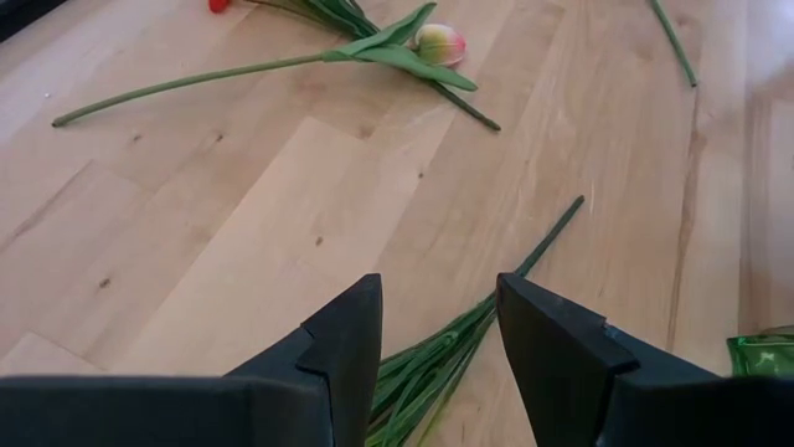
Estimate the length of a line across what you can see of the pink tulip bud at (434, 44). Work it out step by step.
Physical size ≈ 4.1 cm
Opposite edges: (415, 41), (465, 49)
Apparent size = √((465 − 415)² + (49 − 41)²) = 51 px
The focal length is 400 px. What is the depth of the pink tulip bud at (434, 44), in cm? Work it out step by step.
Depth = focal length × physical size ÷ apparent size = 400 × 4.1 ÷ 51 = 32.2 cm
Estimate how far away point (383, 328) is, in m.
0.233
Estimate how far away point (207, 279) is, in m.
0.229
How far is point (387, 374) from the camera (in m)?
0.215
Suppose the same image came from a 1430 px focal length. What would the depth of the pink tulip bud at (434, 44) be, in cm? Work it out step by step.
Depth = focal length × physical size ÷ apparent size = 1430 × 4.1 ÷ 51 = 115.0 cm
